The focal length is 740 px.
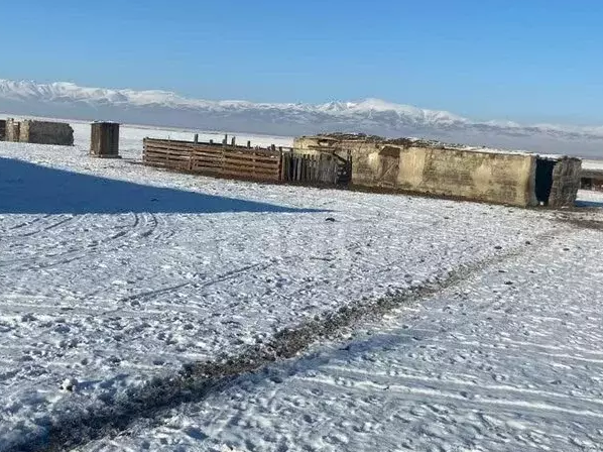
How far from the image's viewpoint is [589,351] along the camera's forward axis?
8165 millimetres

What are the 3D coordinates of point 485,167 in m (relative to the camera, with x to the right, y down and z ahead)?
(6.99, -2.20, 28.58)

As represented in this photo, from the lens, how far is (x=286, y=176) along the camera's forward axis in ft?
102

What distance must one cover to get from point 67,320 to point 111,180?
1806 cm

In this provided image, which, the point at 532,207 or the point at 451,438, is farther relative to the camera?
the point at 532,207

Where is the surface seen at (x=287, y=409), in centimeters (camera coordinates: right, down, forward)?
(-11, 148, 592)

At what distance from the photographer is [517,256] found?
595 inches

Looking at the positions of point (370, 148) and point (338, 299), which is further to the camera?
point (370, 148)

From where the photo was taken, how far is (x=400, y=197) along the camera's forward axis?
2765cm

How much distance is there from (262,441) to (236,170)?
26865mm

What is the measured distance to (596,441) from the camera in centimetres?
569

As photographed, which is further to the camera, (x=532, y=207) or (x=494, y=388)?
(x=532, y=207)

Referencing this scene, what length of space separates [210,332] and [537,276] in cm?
710

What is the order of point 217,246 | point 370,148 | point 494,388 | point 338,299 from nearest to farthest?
point 494,388, point 338,299, point 217,246, point 370,148

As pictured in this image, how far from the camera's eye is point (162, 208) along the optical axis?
1848 centimetres

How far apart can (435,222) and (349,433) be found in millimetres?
15185

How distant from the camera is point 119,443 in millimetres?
5087

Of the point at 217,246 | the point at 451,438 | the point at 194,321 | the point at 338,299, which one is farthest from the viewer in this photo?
the point at 217,246

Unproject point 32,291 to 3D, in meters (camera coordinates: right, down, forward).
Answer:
(-3.34, 0.81, 8.99)

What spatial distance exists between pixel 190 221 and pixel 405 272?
6096 millimetres

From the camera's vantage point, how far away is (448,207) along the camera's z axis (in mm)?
25153

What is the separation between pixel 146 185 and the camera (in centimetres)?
2437

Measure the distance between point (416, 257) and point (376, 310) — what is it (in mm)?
4629
